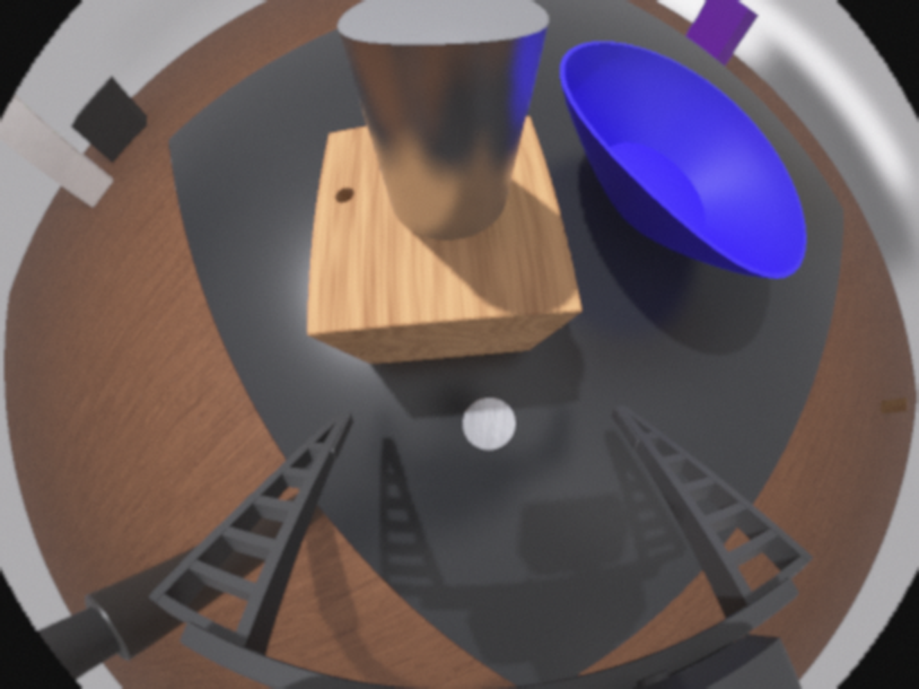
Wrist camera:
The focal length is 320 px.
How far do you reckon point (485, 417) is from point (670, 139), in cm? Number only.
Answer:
23.7
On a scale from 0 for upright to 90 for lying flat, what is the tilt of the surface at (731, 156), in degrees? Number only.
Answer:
35
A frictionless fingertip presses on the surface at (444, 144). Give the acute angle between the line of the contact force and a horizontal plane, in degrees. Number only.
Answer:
0
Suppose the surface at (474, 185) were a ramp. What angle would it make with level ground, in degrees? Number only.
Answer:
90
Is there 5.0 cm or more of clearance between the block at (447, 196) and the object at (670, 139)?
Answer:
No
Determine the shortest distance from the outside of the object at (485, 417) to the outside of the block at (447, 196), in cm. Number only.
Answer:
2.1
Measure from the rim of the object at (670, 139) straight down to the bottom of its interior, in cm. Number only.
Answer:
6.2
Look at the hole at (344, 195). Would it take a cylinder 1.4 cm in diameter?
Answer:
No
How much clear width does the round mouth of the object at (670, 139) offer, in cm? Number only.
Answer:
17.0
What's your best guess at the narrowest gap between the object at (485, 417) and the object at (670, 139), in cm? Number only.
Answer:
10.7
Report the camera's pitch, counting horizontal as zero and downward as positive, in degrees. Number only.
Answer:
80
